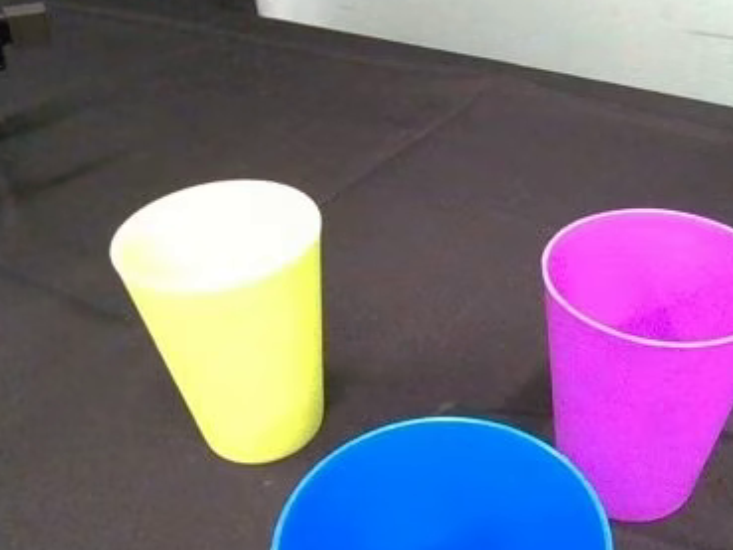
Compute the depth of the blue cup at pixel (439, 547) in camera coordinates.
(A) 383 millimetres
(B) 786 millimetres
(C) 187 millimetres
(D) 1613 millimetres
(C) 187 millimetres
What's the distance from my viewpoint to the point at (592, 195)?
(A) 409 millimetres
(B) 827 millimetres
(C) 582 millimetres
(A) 409 millimetres
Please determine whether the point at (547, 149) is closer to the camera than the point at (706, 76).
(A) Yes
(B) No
(A) Yes
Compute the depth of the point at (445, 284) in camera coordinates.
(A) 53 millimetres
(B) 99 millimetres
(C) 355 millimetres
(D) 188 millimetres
(C) 355 millimetres
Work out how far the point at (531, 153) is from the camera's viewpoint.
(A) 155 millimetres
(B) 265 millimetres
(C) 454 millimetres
(C) 454 millimetres
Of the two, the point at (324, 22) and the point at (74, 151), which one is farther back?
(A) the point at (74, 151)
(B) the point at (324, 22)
(B) the point at (324, 22)
